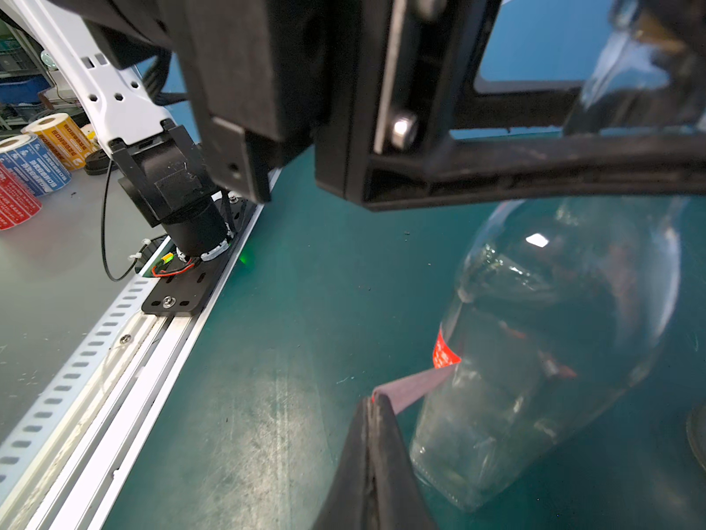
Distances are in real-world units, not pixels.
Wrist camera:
Between the spot at pixel (149, 463) and the spot at pixel (31, 131), the distance is 67.9 cm.
The camera is separated from the spot at pixel (149, 463) by 25.8 cm.
A straight line from the spot at pixel (112, 237) to the spot at pixel (452, 511) would be 55.1 cm long.
Of the spot at pixel (112, 237) and the spot at pixel (355, 355), the lower depth value goes to the spot at pixel (355, 355).
The spot at pixel (31, 131) lies at roughly 58.6 cm from the camera.
